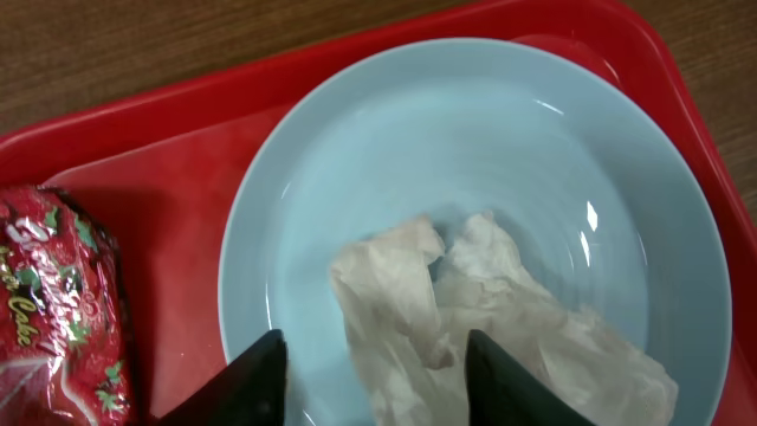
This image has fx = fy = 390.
**Question:** Which side of the shiny red candy wrapper near (53, 309) would you tap to send it toward the middle of the picture, right or left?
**Answer:** Left

**Question:** If I flick the shiny red candy wrapper near (53, 309) sideways toward whichever left-or-right border of the image is farthest, does it go right or left?
**Answer:** Right

